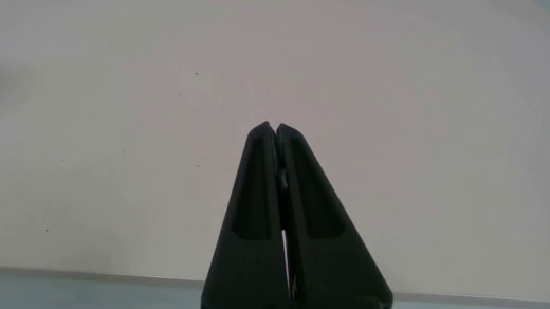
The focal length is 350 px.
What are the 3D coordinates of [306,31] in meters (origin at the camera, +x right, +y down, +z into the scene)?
(0.044, -0.177, 0.496)

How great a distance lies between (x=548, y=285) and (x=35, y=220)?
431 mm

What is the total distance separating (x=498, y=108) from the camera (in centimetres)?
41.5

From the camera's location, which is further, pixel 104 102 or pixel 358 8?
pixel 358 8

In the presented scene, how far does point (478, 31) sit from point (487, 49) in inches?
1.86

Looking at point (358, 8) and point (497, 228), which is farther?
point (358, 8)

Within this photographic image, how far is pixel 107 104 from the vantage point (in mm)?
380

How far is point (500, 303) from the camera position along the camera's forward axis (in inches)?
11.13

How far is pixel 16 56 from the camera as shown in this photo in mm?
430

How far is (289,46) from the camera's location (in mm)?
470

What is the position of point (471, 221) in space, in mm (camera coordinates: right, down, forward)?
(175, 60, 323)

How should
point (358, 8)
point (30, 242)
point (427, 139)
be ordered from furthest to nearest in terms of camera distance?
point (358, 8)
point (427, 139)
point (30, 242)

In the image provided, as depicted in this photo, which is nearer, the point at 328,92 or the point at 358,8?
the point at 328,92

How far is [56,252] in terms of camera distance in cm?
27.4

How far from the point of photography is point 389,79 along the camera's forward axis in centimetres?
43.5

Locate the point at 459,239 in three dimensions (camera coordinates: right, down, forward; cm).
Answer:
(15.9, 7.3, 31.1)

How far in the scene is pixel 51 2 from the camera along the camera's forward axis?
52.4 cm

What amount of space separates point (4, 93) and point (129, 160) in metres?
0.199

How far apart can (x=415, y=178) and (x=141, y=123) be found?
0.941 feet

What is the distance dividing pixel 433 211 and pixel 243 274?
0.299 meters

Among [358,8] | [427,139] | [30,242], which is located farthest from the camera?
[358,8]

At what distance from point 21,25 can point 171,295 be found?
0.467 metres

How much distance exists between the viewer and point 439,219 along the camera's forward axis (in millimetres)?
320
